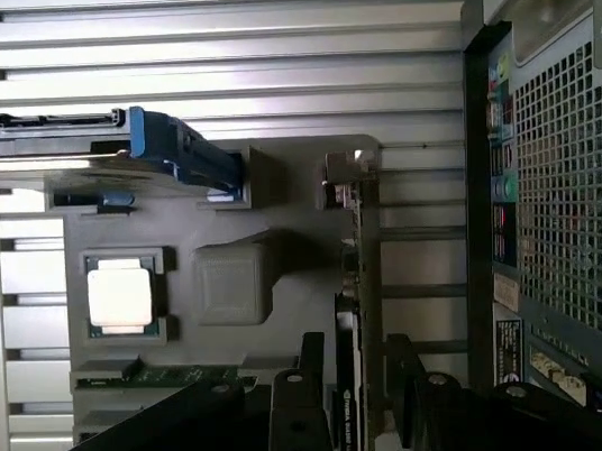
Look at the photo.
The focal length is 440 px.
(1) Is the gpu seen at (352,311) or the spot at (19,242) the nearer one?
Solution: the gpu seen at (352,311)
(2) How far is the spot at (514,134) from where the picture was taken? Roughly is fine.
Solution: roughly 234 millimetres
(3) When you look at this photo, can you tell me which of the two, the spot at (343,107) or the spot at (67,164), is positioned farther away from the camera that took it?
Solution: the spot at (343,107)
